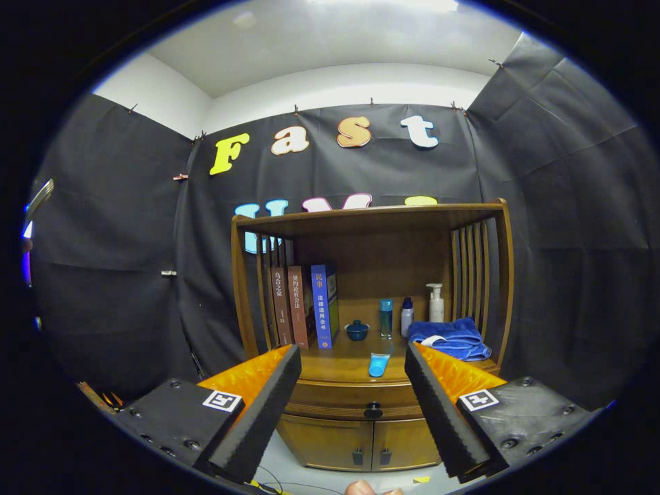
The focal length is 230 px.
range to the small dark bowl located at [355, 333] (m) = 0.592
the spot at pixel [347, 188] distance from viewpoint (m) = 1.071
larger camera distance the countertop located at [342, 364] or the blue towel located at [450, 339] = countertop
